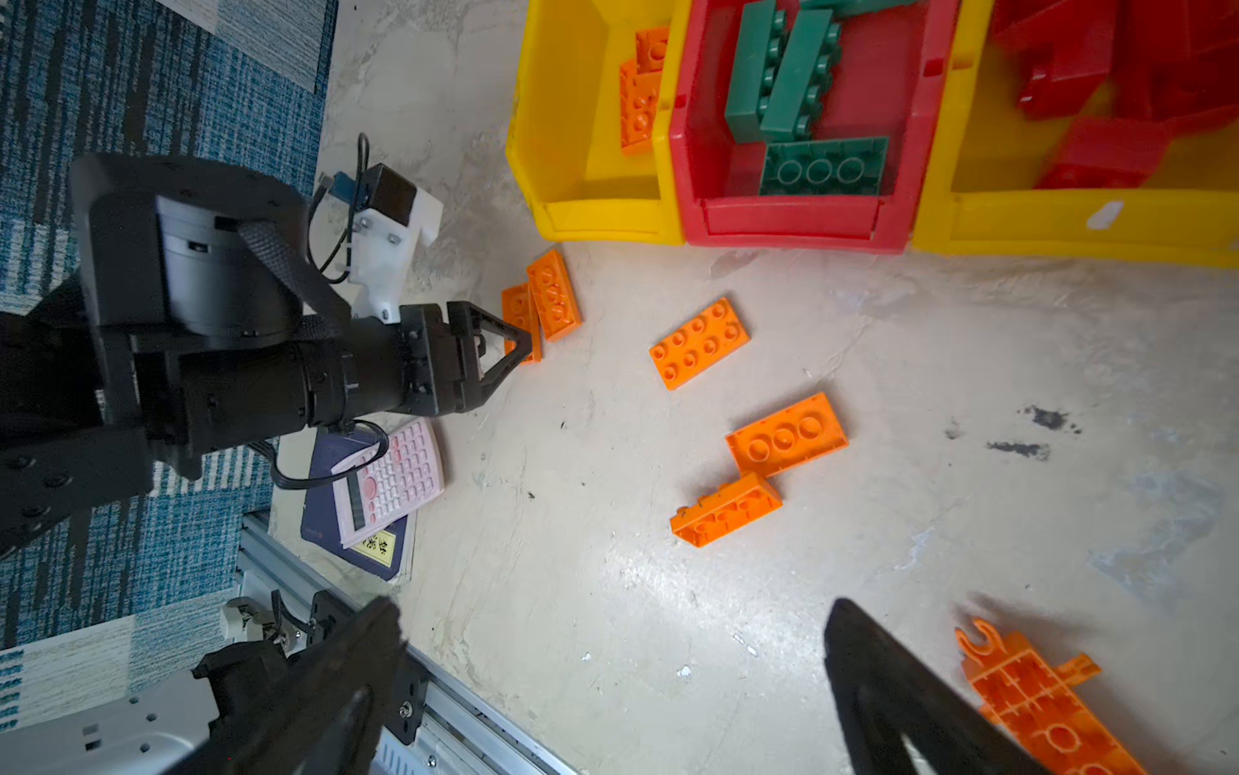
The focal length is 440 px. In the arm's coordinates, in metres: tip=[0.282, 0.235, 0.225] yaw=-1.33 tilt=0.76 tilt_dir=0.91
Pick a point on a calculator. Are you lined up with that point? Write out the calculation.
Calculator: pixel (392, 483)
Going straight down, the gripper lands at: (775, 501)
Error right in the image ≈ -0.355 m
Error up in the image ≈ -0.006 m, after correcting for the viewing angle (in raw pixels, the point is above the landing spot)
Image right, in the arm's axes = (cos(yaw), sin(yaw)) = (cos(-1.33), sin(-1.33)) = (0.238, -0.971)
Image up, in the arm's axes = (-sin(yaw), cos(yaw)) = (0.971, 0.238)
Move = error right × image right + error up × image up = -0.355 × (0.238, -0.971) + (-0.006) × (0.971, 0.238) = (-0.090, 0.343) m
Target = tip + move = (0.282, 0.235) + (-0.090, 0.343) = (0.192, 0.578) m
Distance to move = √((-0.090)² + 0.343²) = 0.355 m
Lined up (within 0.02 m)? 0.355 ≥ 0.02, so no
